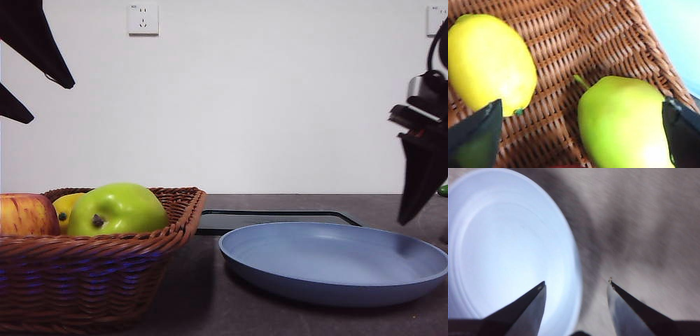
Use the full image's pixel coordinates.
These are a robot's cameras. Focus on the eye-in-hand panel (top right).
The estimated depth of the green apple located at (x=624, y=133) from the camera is 234 millimetres.
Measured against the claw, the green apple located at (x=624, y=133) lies right.
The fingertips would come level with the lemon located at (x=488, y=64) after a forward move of 85 millimetres.
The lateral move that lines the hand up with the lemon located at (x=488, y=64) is 62 millimetres left.
